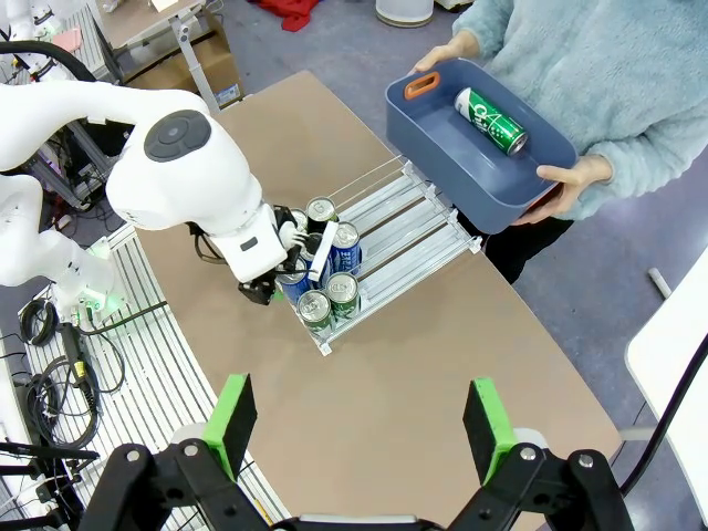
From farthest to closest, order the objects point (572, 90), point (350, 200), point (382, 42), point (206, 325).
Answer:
point (382, 42) > point (350, 200) > point (206, 325) > point (572, 90)

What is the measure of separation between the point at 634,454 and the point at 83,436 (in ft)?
6.923

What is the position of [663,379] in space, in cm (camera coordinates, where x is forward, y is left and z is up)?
(66.6, -68.5, -22.9)

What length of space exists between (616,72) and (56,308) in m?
1.310

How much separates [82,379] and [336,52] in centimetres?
223.0

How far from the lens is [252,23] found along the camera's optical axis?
237.8cm

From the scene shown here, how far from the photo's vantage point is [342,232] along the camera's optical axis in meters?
0.655

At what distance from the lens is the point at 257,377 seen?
0.716 metres

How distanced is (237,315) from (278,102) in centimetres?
56.4

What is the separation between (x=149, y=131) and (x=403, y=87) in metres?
0.440

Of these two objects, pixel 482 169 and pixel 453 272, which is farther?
pixel 453 272

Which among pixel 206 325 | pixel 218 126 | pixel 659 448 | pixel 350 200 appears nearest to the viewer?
pixel 218 126

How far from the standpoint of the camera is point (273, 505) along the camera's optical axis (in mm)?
736

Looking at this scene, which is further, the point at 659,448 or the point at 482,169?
the point at 659,448

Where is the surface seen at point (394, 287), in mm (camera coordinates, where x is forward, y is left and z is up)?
(761, -80, -21)

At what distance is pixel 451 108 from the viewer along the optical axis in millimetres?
703

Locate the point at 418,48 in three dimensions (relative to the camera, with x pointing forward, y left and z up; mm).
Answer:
(2204, -417, 1437)

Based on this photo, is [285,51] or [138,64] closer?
[138,64]

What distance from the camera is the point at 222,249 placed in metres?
0.447

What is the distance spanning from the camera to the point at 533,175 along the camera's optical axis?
0.633 metres

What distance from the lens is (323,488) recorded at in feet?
2.102

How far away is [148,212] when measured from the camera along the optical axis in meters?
0.382

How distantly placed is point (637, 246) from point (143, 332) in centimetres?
221.9
